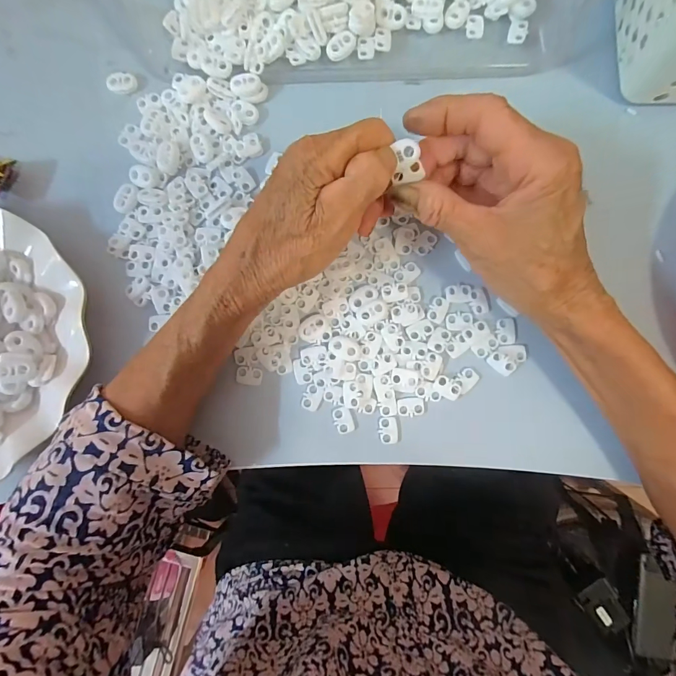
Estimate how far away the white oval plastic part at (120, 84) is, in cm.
28.5
